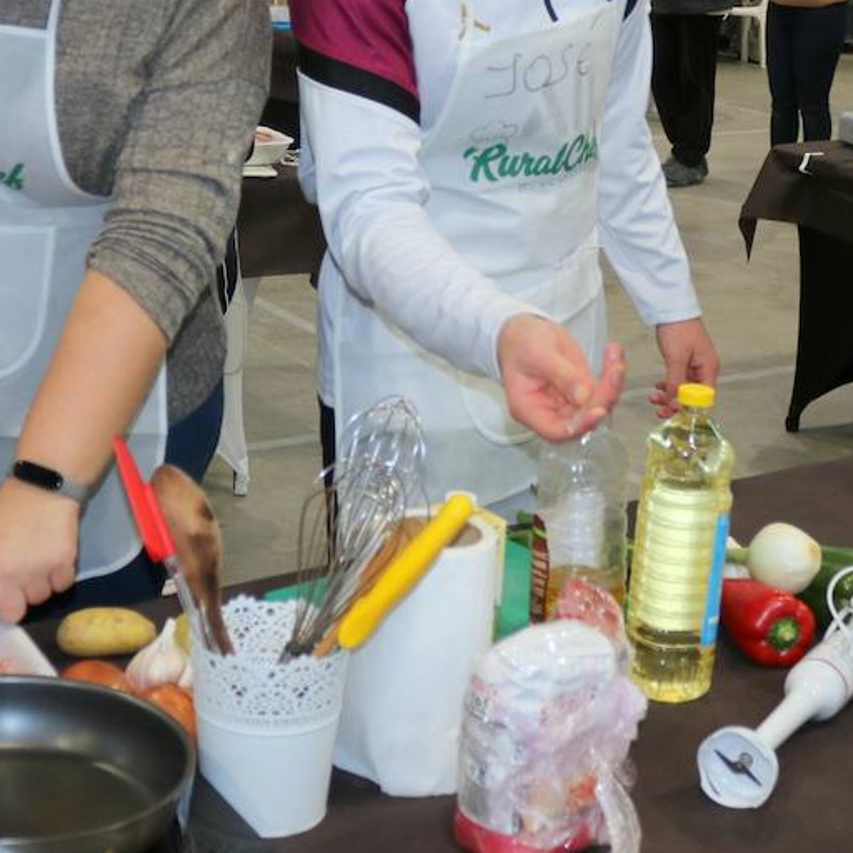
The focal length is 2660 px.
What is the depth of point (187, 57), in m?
2.63
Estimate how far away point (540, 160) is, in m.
2.90
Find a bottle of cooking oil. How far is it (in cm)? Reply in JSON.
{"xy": [680, 552], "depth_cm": 241.0}
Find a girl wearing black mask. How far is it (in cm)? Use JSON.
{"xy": [22, 99], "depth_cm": 260.3}
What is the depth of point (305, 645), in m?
2.12
